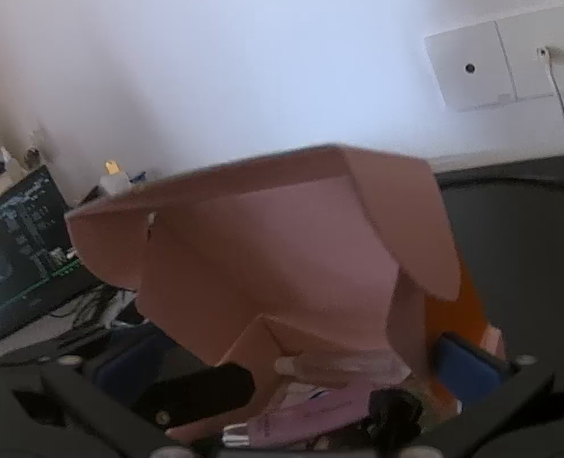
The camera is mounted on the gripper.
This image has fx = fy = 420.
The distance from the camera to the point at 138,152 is 77 cm.
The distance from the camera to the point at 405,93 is 46 cm.
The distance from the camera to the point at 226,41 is 54 cm.
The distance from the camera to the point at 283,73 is 52 cm.
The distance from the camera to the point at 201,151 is 69 cm.
